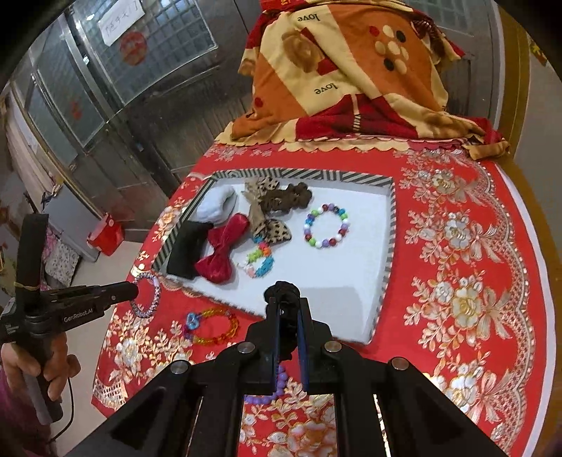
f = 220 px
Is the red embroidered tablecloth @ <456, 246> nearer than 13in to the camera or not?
yes
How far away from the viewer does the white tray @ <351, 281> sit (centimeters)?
About 24.1cm from the camera.
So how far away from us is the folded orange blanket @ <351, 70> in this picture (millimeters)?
It's 353mm away.
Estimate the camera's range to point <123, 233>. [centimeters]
Maybe 196.2cm.
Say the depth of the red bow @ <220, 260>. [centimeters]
28.6cm, roughly.
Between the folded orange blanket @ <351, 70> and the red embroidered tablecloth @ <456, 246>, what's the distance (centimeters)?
Straight line: 43.4cm.
